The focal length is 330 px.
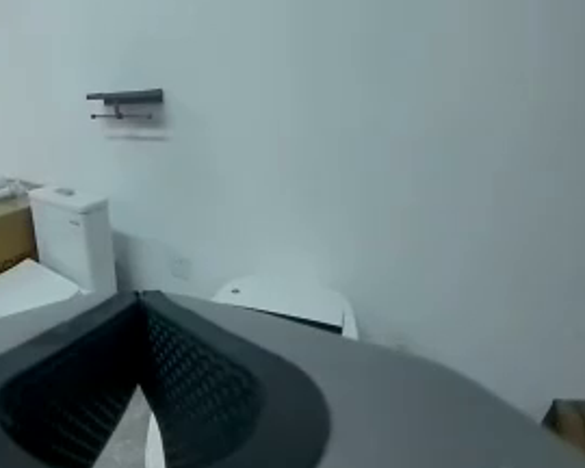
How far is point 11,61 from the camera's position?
41.51 inches

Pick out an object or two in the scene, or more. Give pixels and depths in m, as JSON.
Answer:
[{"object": "toilet", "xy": [291, 306], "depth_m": 0.913}]

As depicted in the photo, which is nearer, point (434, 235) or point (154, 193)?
point (434, 235)

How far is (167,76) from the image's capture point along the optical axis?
3.003ft

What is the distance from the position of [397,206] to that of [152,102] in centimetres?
80.7

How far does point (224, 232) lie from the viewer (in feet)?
3.532

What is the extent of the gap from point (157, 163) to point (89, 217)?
0.988 ft

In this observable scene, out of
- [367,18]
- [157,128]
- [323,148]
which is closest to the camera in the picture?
[367,18]

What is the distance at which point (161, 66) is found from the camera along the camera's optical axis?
90.3 centimetres

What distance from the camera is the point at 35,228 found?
1023mm

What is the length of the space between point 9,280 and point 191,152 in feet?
2.741

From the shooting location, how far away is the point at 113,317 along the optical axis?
0.320ft

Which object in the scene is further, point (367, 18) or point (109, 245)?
point (109, 245)

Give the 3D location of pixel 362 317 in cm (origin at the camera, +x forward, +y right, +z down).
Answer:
(105.3, 20.8, 24.2)

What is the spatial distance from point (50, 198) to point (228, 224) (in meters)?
0.656

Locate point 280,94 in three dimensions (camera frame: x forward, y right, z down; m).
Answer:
(0.866, -0.014, -0.372)

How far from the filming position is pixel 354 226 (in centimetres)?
96.1

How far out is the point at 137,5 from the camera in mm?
831
